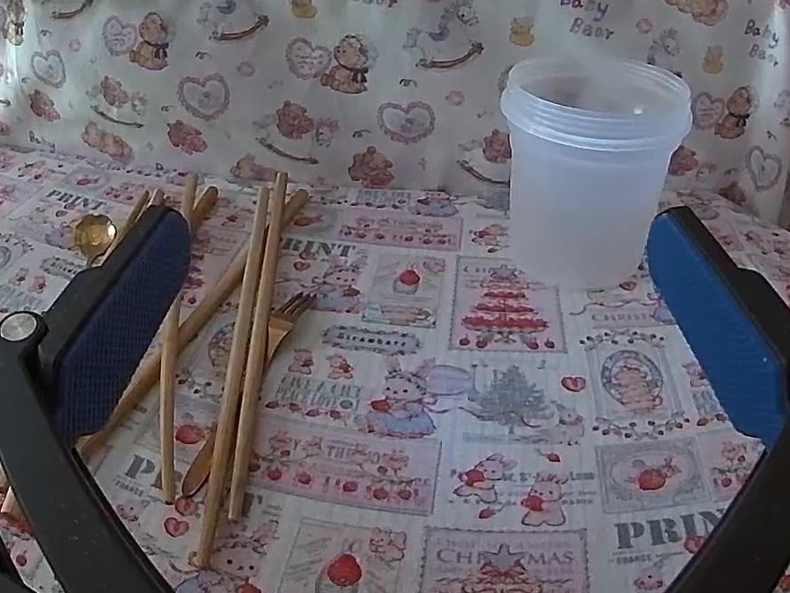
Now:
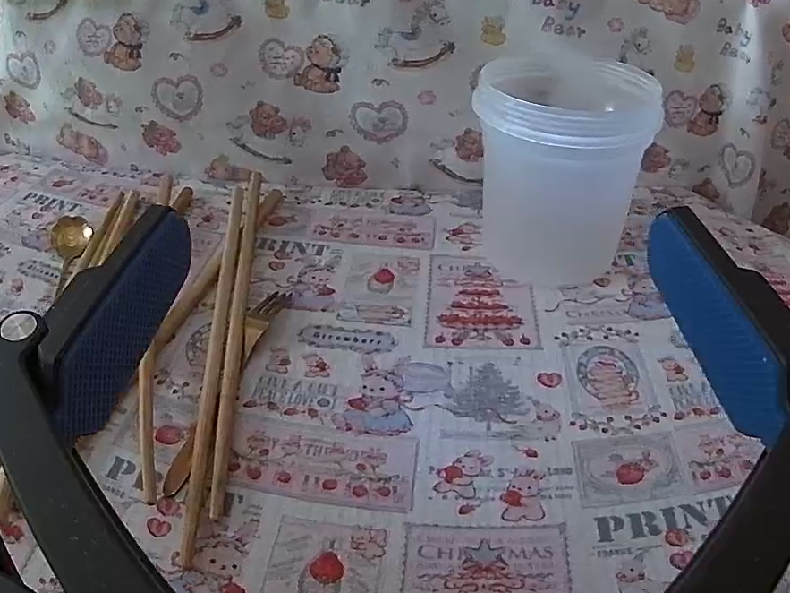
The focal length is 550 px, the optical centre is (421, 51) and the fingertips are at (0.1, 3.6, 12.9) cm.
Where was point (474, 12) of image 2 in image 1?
[503, 12]
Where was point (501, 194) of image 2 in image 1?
[527, 196]
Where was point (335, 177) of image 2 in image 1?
[361, 178]
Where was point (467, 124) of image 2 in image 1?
[495, 125]
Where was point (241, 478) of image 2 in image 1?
[261, 478]
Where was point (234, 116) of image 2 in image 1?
[261, 115]
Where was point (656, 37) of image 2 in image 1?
[684, 38]
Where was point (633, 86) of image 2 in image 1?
[662, 88]
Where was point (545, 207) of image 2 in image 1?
[570, 209]
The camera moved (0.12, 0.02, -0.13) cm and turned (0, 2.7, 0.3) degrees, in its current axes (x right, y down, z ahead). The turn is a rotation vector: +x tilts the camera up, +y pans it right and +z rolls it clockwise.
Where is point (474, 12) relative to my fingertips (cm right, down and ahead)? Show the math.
Match in image 1: (503, 12)
Lens distortion: small
Corrected for the turn = (503, 12) rotated by (0, -2.7, -0.3) degrees = (476, 12)
Shift in x = 476 - 474 = 2 px, too small to triangulate
Depth: about 32.9 cm
Right of the camera = (x - centre x) * depth / focal length = (474 - 421) * 32.9 / 550 = 3.2 cm
Down from the camera = (y - centre y) * depth / focal length = (12 - 51) * 32.9 / 550 = -2.3 cm
From the fingertips = (right, down, depth) - fingertips = (3.2, -2.3, 32.9) - (0.1, 3.6, 12.9) = (3.1, -5.9, 20.0) cm
Between the fingers? no
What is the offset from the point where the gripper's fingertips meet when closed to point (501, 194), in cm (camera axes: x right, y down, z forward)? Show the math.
Match in image 1: (527, 196)
Lens distortion: small
Corrected for the turn = (527, 196) rotated by (0, -2.7, -0.3) degrees = (501, 194)
Shift in x = 501 - 501 = 0 px, too small to triangulate
Depth: about 26.8 cm
Right of the camera: about 4.0 cm
Down from the camera: about 7.2 cm
From the fingertips = (right, down, depth) - fingertips = (4.0, 7.2, 26.8) - (0.1, 3.6, 12.9) = (3.9, 3.6, 13.9) cm
Between the fingers? no
